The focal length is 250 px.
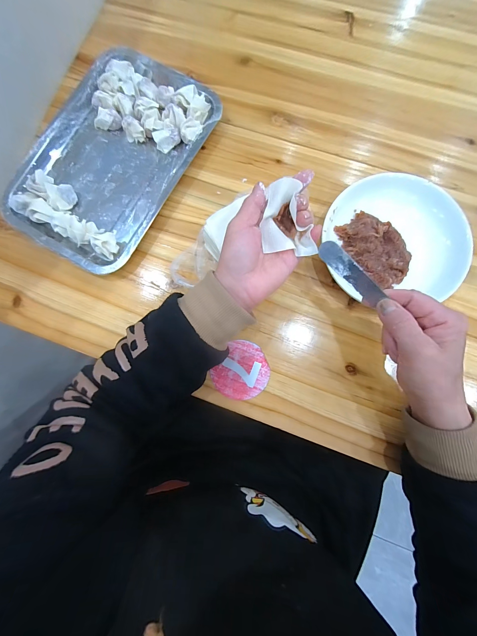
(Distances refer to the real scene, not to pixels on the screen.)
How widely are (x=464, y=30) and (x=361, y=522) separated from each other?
0.78 m

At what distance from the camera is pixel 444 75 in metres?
0.38

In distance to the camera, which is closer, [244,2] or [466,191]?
[466,191]

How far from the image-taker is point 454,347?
216 millimetres

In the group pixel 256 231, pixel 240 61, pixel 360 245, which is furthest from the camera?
pixel 240 61

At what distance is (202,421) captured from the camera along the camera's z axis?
1.338 ft

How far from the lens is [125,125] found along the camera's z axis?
35.8 cm

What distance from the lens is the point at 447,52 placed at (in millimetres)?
377

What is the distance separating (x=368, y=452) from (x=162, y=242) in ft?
1.24

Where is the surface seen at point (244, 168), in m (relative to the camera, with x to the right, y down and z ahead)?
(0.008, -0.216, 0.367)

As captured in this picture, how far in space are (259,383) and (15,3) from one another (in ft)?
1.88

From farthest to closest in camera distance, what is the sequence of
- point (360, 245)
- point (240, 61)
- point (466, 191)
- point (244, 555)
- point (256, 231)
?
point (240, 61) → point (466, 191) → point (360, 245) → point (256, 231) → point (244, 555)

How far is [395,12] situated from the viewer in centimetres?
39.8

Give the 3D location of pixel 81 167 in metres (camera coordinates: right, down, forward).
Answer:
(-0.228, -0.217, 0.368)

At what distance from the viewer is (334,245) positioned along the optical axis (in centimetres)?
25.2

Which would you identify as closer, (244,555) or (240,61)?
(244,555)

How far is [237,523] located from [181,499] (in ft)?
0.17

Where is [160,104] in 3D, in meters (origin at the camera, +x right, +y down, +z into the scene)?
(-0.109, -0.301, 0.358)

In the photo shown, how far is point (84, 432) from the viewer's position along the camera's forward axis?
220 mm

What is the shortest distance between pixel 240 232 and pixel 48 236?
0.28 meters

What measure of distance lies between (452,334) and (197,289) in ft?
0.76

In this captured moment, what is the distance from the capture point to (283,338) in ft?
1.08
